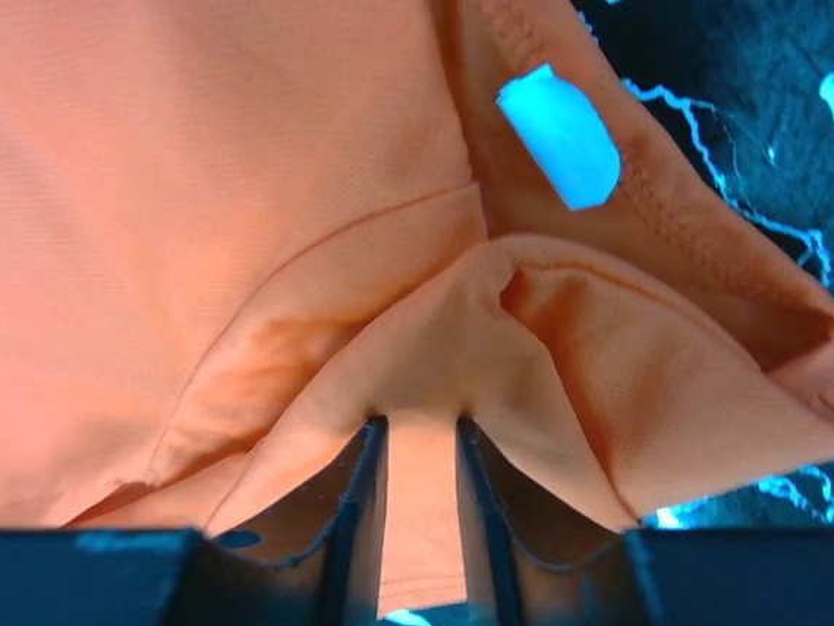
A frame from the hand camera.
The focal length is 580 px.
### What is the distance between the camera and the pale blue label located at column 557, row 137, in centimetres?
Roughly 10.5cm.

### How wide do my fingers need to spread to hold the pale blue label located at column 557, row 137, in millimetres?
Roughly 13mm.

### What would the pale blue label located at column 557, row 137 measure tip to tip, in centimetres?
close to 2.7cm

